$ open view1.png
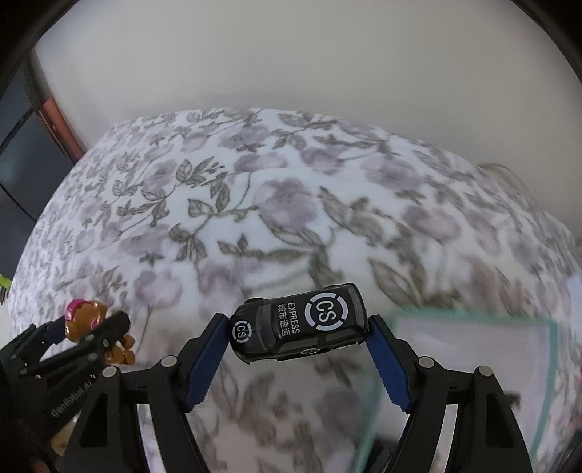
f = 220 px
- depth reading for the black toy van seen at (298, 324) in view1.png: 93 mm
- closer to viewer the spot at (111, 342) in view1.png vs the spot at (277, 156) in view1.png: the spot at (111, 342) in view1.png
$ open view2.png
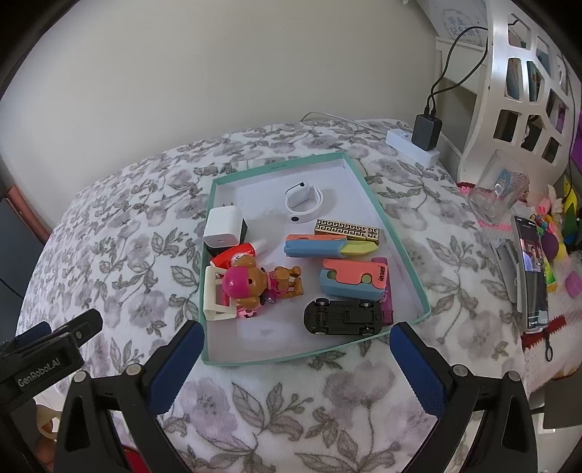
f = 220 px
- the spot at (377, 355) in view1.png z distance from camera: 90 mm
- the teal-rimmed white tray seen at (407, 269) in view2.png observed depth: 224 mm
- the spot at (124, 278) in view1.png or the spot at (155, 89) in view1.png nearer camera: the spot at (124, 278) in view1.png
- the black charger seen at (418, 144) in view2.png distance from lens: 342 mm
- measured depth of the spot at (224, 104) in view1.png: 359 mm
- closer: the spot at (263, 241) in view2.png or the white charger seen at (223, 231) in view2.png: the white charger seen at (223, 231) in view2.png
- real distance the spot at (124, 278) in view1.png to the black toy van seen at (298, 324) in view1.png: 218 mm
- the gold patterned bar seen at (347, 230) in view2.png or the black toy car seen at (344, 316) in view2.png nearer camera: the black toy car
